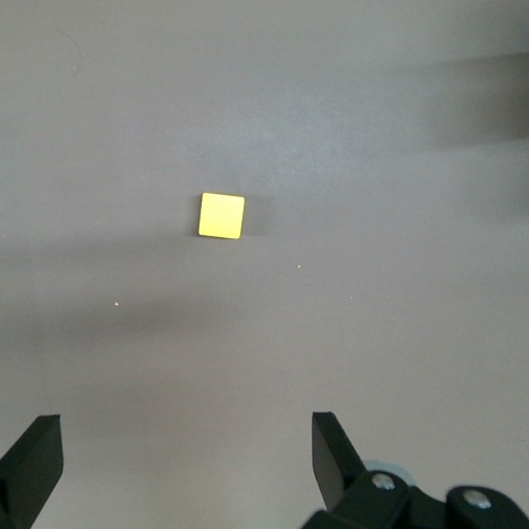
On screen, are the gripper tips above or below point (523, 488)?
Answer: above
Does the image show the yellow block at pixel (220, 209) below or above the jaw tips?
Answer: above
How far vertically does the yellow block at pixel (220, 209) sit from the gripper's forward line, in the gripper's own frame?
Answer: 86 mm up
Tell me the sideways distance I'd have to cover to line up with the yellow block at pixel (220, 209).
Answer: 21 mm right
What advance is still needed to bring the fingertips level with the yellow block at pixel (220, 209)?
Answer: about 350 mm
